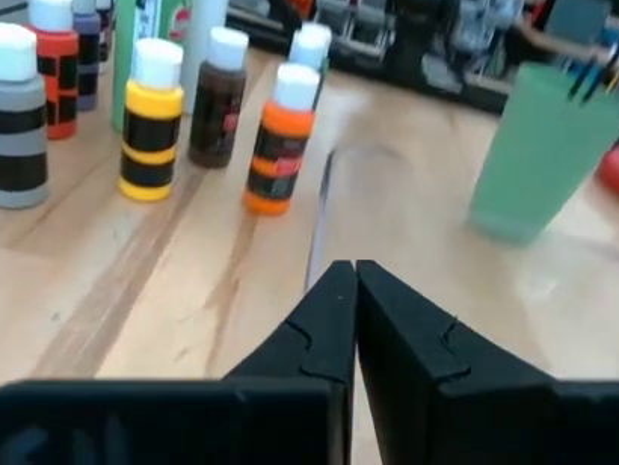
Side to side, the width of the green cup near (554, 138) is about 73 millimetres.
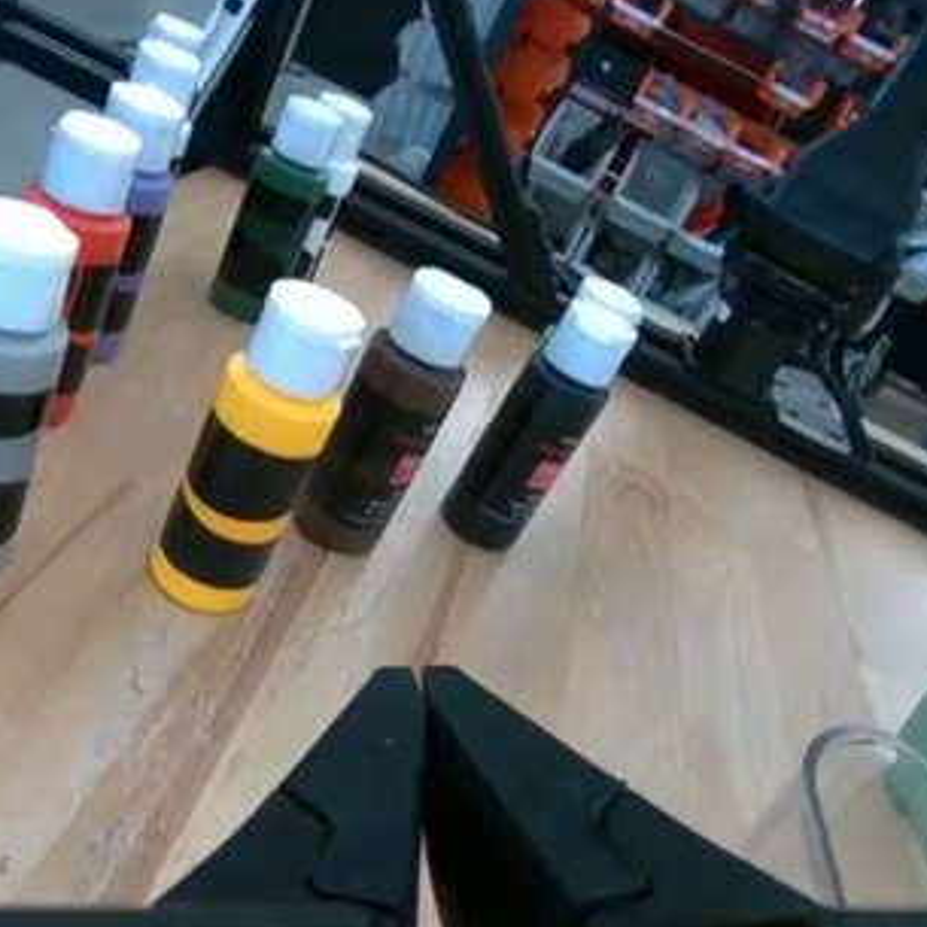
Side to side, the width of the yellow bottle near (275, 408) is about 29 millimetres.
